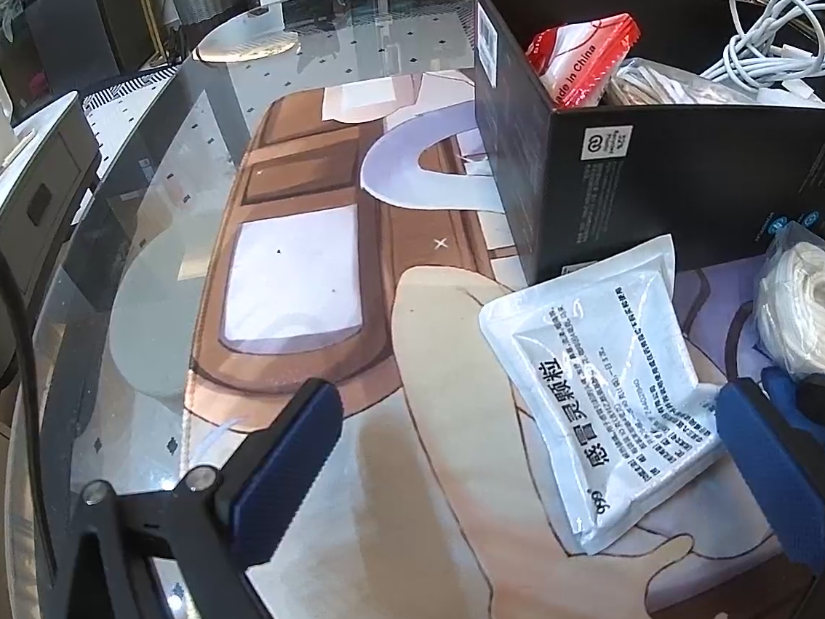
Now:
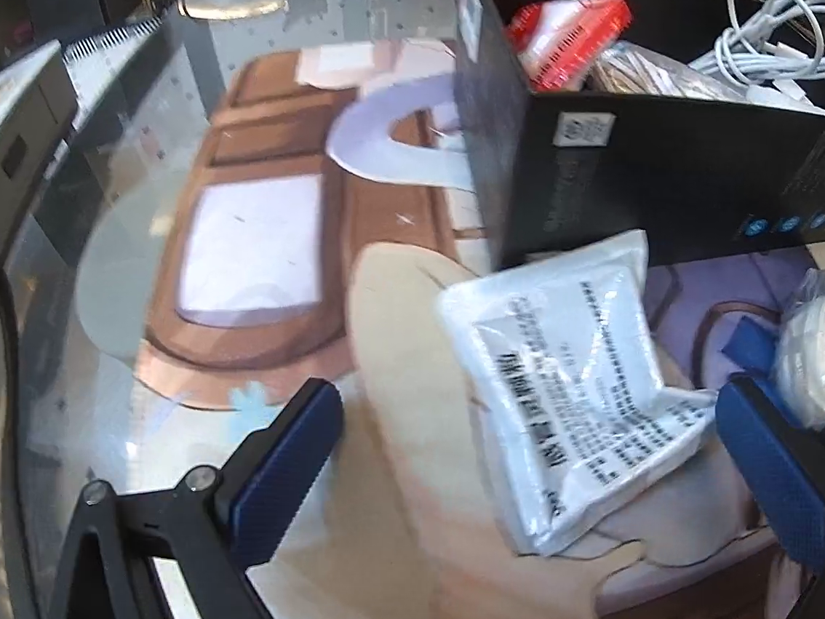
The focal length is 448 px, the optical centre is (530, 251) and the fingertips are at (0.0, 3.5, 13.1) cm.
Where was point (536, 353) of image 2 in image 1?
[575, 359]
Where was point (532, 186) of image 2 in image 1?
[561, 201]
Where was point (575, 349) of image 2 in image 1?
[612, 354]
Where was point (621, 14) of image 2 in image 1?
[630, 32]
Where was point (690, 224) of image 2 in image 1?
[713, 226]
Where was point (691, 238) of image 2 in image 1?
[716, 241]
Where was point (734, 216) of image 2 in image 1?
[755, 216]
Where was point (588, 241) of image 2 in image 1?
[618, 249]
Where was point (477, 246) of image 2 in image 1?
[512, 264]
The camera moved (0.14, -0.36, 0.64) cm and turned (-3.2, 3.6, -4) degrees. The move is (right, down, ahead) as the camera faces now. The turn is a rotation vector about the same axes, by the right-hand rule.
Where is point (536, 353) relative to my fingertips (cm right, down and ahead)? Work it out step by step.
Match in image 1: (575, 359)
Lens distortion: too large to triangulate
Depth: about 12.5 cm
Right of the camera = (x - centre x) * depth / focal length = (536 - 530) * 12.5 / 448 = 0.2 cm
Down from the camera = (y - centre y) * depth / focal length = (353 - 251) * 12.5 / 448 = 2.8 cm
From the fingertips = (right, down, depth) - fingertips = (0.2, 2.8, 12.5) - (0.0, 3.5, 13.1) = (0.2, -0.7, -0.6) cm
Between the fingers? yes
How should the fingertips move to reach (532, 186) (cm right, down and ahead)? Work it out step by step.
Match in image 1: (561, 201)
Lens distortion: small
Corrected for the turn = (561, 201) rotated by (3.2, -3.6, 4) degrees = (537, 177)
Shift in y = 177 - 186 = -9 px, too small to triangulate
Depth: about 11.2 cm
Right of the camera = (x - centre x) * depth / focal length = (532 - 530) * 11.2 / 448 = 0.0 cm
Down from the camera = (y - centre y) * depth / focal length = (186 - 251) * 11.2 / 448 = -1.6 cm
From the fingertips = (right, down, depth) - fingertips = (0.0, -1.6, 11.2) - (0.0, 3.5, 13.1) = (0.0, -5.1, -1.9) cm
Between the fingers? no
